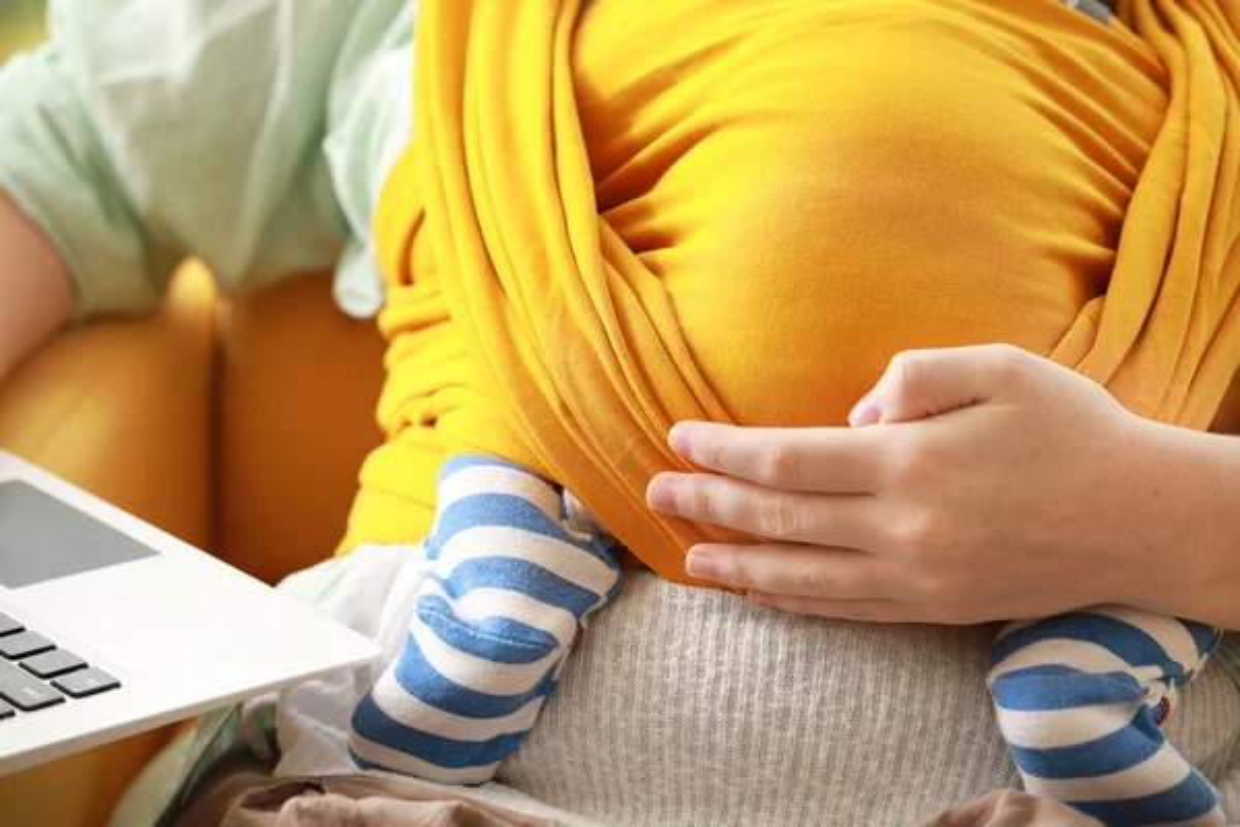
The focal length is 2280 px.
sensor-to-blue and white striped sock seen at (482, 625) distance - 67 cm.
measured depth of pixel (625, 354) - 68 cm.
range pixel (658, 172) to the blue and white striped sock seen at (482, 625) - 16 cm.
pixel (525, 300) z-depth - 69 cm.
